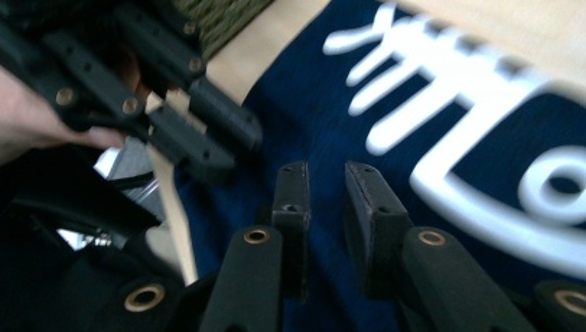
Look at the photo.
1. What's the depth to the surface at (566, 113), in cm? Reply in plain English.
The depth of the surface at (566, 113) is 9.6 centimetres.
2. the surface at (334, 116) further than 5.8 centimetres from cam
yes
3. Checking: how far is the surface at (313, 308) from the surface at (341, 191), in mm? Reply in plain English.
Between the surface at (313, 308) and the surface at (341, 191), the distance is 40 millimetres.
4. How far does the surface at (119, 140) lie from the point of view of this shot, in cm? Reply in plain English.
The surface at (119, 140) sits 14.6 centimetres from the camera.
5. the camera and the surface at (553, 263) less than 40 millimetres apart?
no
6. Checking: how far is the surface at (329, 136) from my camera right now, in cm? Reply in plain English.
From the lens, the surface at (329, 136) is about 13.0 centimetres away.
